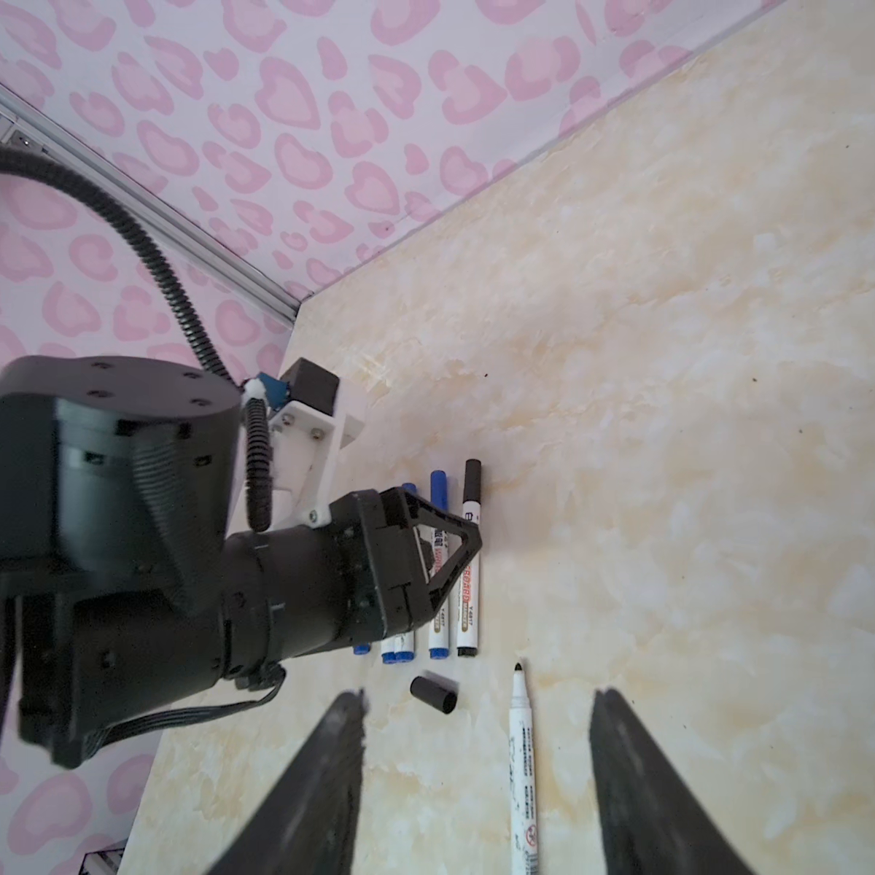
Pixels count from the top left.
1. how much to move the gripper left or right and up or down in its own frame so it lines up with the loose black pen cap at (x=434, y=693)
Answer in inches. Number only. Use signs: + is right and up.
(-0.9, -8.0)
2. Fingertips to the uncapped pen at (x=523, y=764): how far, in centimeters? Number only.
21.7
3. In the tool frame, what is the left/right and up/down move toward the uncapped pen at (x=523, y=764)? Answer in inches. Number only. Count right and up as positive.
(1.2, -7.4)
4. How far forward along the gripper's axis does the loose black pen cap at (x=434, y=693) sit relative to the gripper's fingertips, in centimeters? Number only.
16.1
